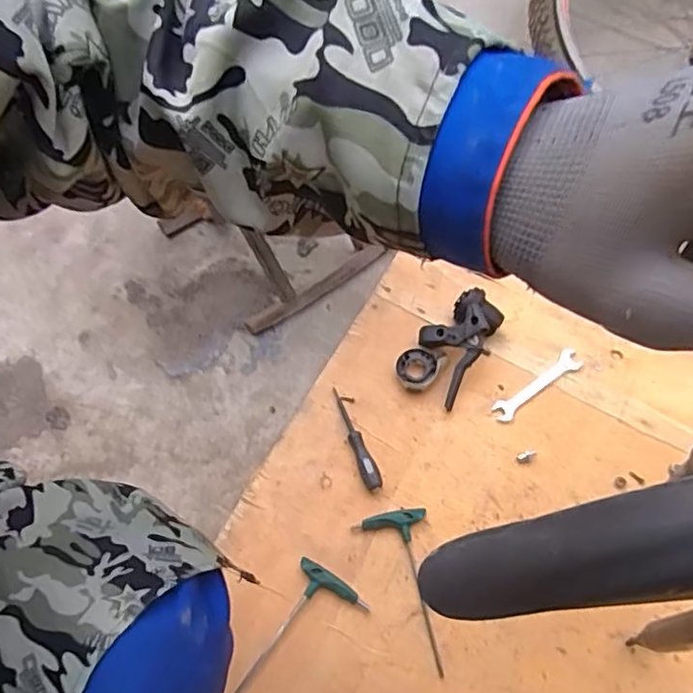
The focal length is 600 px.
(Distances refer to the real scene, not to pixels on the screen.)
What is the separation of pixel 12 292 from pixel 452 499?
66.4cm

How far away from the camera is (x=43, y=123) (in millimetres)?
288

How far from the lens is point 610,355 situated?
842mm

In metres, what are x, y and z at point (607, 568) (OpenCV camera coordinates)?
(0.173, 0.147, 0.379)

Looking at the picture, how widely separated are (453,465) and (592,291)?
22.24 inches

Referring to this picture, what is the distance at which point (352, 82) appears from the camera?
24.0cm

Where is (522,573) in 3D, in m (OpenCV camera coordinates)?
(0.126, 0.163, 0.410)

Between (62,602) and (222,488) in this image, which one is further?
(222,488)

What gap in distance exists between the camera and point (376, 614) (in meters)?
0.643

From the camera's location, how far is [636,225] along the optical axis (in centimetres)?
19.1

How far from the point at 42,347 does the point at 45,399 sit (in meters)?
0.079

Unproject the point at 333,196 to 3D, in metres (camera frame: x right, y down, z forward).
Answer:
(-0.005, -0.061, 0.268)

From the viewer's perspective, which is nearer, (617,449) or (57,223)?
(617,449)

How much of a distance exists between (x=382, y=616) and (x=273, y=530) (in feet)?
0.529

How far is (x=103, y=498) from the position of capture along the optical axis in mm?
439

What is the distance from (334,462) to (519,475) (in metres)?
0.232

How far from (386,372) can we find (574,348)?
267 millimetres

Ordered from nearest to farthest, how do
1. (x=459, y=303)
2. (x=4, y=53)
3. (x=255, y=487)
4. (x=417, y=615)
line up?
(x=4, y=53) < (x=417, y=615) < (x=255, y=487) < (x=459, y=303)

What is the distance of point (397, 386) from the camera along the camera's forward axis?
790 millimetres

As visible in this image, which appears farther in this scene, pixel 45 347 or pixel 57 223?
pixel 57 223

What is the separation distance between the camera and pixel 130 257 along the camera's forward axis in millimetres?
896

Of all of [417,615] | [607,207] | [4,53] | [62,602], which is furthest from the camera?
[417,615]

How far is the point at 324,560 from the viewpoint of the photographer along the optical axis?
0.672 m
